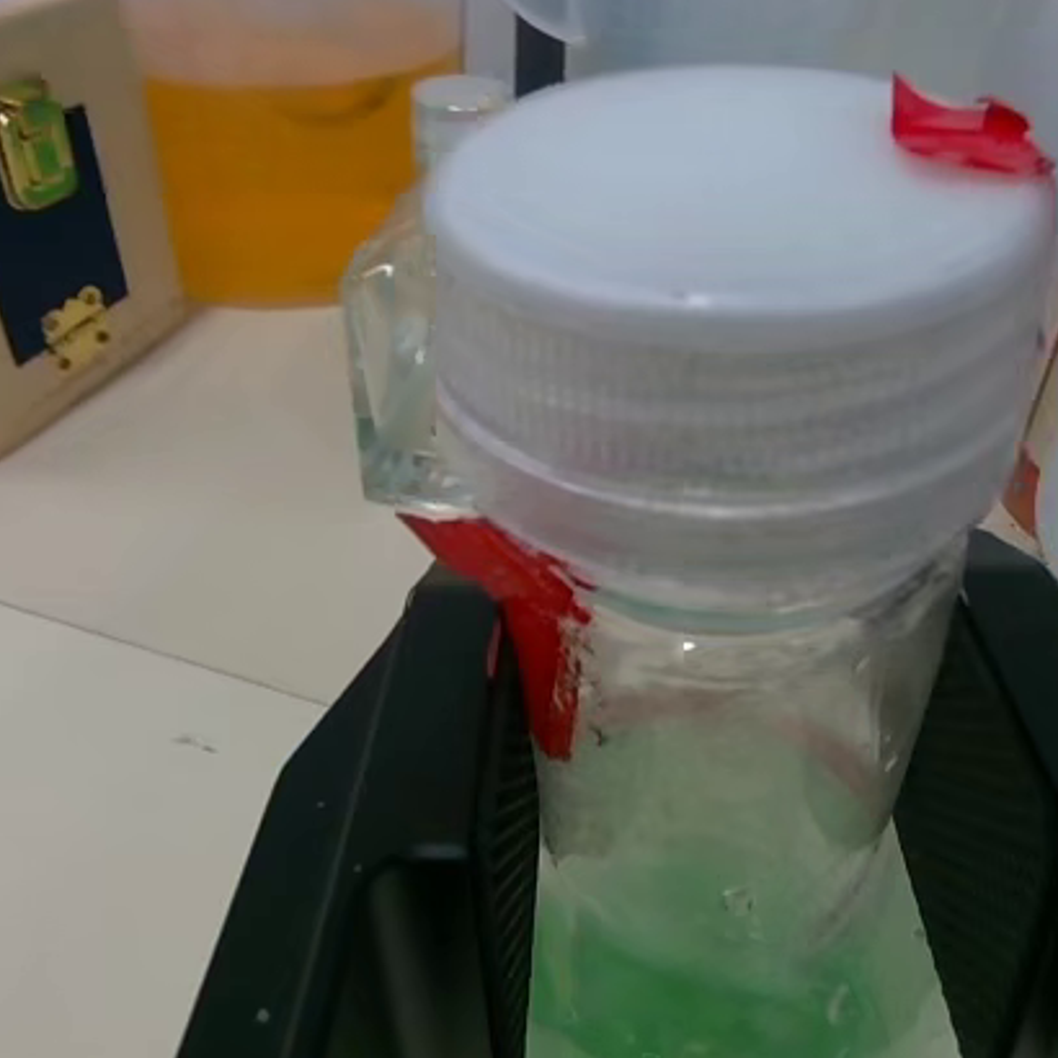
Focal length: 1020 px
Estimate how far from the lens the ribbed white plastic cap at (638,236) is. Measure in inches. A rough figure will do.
Somewhere near 2in.

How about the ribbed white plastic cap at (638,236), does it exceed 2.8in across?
No

